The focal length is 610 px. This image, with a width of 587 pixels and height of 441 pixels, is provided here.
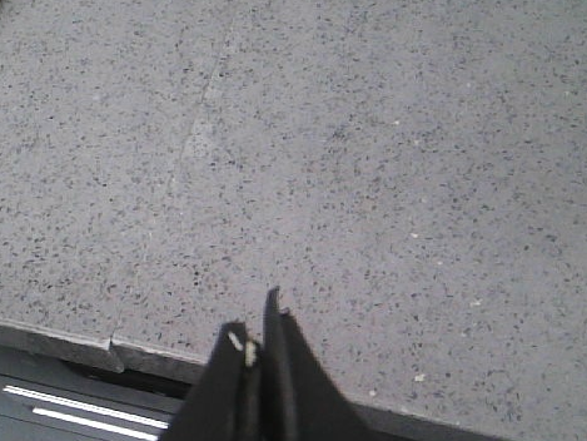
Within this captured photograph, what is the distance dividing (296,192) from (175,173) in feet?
0.216

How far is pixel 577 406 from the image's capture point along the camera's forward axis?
11.04 inches

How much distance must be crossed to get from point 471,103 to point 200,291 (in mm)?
193

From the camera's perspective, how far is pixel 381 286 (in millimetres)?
303

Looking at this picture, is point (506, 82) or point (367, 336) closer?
point (367, 336)

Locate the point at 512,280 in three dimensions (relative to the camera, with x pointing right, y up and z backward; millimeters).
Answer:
(105, -28, -310)

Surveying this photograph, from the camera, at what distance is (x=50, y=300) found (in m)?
0.291

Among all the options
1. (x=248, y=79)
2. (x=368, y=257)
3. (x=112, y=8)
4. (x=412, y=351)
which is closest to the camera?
(x=412, y=351)

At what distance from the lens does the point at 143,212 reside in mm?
317

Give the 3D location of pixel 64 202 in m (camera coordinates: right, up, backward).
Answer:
(-0.121, 0.010, -0.318)

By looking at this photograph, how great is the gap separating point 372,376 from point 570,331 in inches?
3.74

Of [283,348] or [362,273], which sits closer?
[283,348]

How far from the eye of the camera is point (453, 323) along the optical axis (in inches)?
11.66

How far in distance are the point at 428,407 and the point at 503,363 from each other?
1.62 inches

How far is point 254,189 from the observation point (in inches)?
12.88

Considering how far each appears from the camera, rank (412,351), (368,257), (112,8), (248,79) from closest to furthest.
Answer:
(412,351) → (368,257) → (248,79) → (112,8)

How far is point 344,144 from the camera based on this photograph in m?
0.345

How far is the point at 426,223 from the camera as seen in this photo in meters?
0.323

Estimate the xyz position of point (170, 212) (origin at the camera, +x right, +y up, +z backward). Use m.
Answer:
(-0.064, 0.004, -0.318)

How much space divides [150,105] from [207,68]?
4.3cm

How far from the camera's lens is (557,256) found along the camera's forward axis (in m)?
0.317

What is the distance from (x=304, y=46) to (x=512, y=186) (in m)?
0.147

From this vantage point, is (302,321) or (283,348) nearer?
(283,348)
